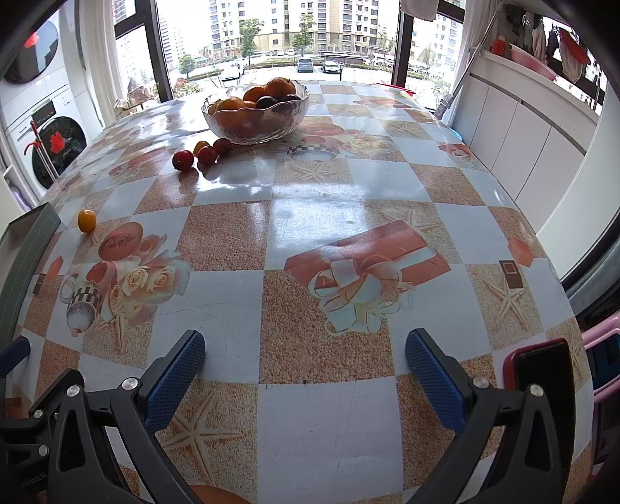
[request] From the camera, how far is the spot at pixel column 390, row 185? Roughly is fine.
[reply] 19 centimetres.
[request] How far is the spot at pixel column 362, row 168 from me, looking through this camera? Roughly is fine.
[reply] 20 centimetres.
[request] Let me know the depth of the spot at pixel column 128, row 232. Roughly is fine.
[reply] 16 centimetres.
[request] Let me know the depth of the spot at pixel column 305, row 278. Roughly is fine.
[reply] 13 centimetres.
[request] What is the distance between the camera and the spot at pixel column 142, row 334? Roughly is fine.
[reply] 11 centimetres.
